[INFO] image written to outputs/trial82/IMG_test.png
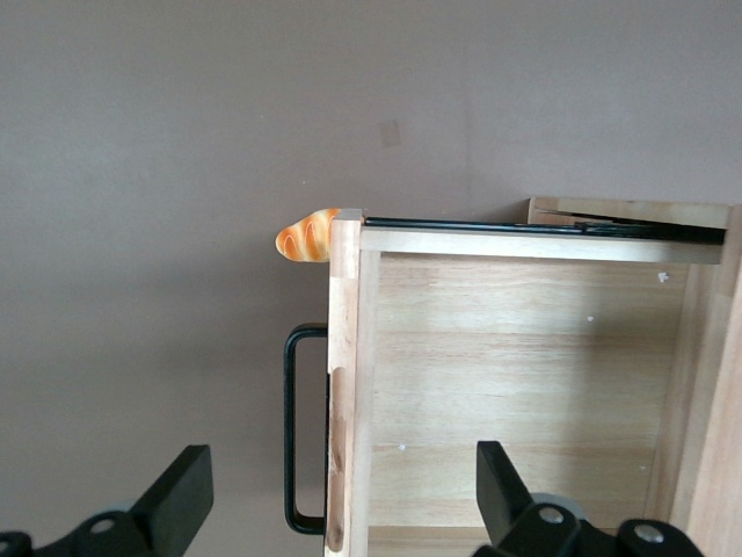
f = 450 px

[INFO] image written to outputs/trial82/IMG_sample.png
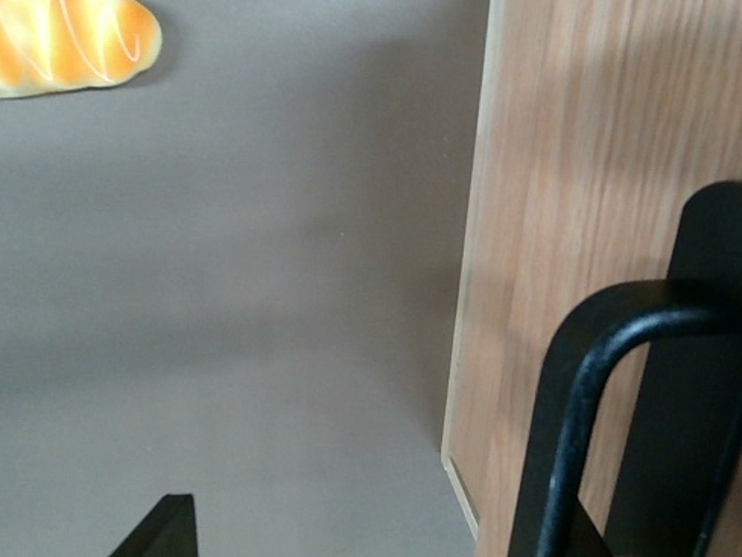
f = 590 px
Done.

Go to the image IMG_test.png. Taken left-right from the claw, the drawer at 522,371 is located 14 cm to the right.
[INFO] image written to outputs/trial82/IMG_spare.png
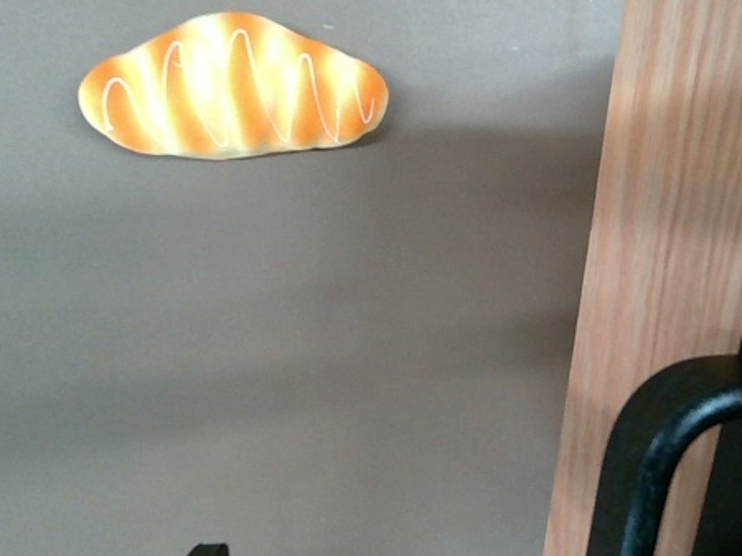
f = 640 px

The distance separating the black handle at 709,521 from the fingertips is 7 cm.
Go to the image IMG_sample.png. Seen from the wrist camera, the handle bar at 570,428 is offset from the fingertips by 4 cm to the right.
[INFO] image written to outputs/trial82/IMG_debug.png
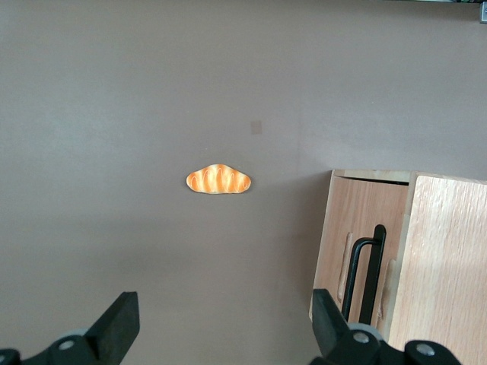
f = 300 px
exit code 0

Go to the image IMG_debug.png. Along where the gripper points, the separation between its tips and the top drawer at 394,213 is 21 cm.
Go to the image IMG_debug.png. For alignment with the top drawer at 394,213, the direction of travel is right.
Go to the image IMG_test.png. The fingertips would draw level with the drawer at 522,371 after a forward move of 21 cm.
